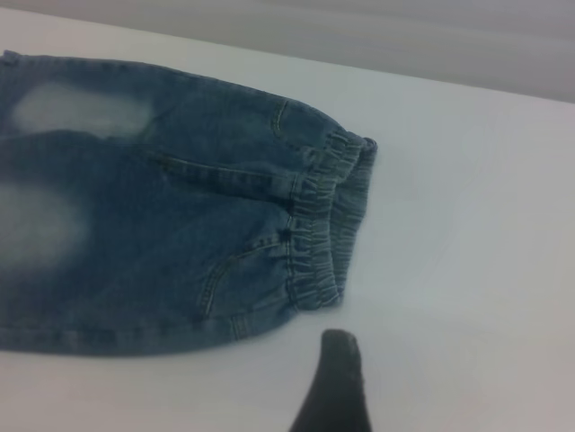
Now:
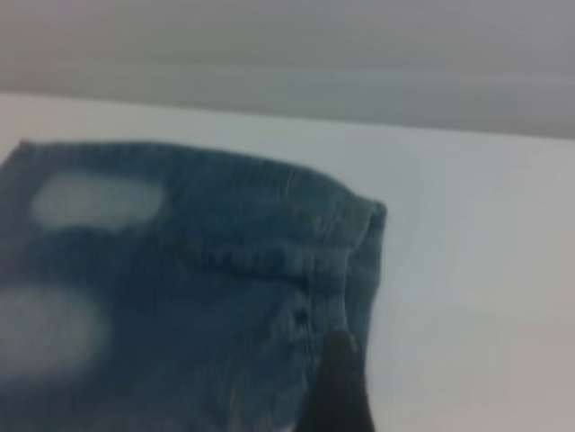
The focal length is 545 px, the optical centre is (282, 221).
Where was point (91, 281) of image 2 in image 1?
[70, 183]
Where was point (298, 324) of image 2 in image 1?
[281, 241]
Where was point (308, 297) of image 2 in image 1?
[293, 217]
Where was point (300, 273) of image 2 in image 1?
[286, 194]
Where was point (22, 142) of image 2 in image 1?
[6, 52]
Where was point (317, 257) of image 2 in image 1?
[305, 181]
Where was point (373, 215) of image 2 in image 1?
[363, 150]
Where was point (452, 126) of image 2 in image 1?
[444, 84]
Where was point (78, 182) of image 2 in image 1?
[63, 92]
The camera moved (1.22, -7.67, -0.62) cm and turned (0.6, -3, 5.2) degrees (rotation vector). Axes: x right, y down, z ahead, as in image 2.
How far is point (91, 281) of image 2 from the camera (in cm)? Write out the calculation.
In image 1: (70, 183)
Lens distortion: small
Corrected for the turn = (70, 183) rotated by (-0.6, 3, -5.2) degrees = (100, 207)
Disparity in y = 207 - 281 = -74 px
Pixels from centre = 207 - 221 = -14 px
Depth = (focal length * move down - pixels from centre * move ahead) / disparity = (545 * (-7.67) - (-14) * (-0.62)) / (-74) = (-4180.15 - 8.68) / (-74) = -4188.83 / (-74) = 56.6 cm
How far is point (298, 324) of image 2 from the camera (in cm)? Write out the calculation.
In image 1: (281, 241)
Lens distortion: small
Corrected for the turn = (281, 241) rotated by (-0.6, 3, -5.2) degrees = (312, 245)
Disparity in y = 245 - 324 = -79 px
Pixels from centre = 245 - 221 = 24 px
Depth = (focal length * move down - pixels from centre * move ahead) / disparity = (545 * (-7.67) - 24 * (-0.62)) / (-79) = (-4180.15 - (-14.88)) / (-79) = -4165.27 / (-79) = 52.7 cm
